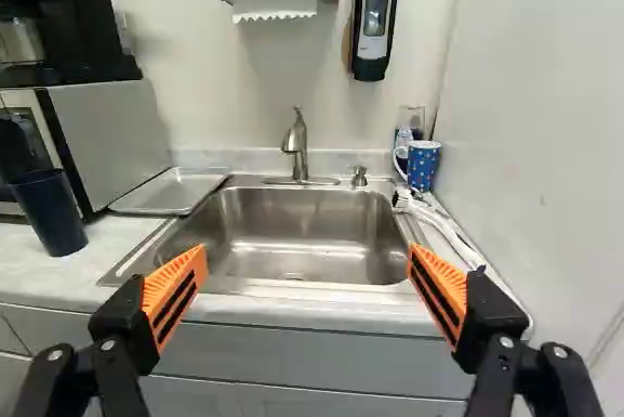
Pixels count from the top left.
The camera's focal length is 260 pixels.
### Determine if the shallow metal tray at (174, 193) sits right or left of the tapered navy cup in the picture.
right

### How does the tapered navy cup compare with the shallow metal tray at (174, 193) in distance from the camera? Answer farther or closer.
closer

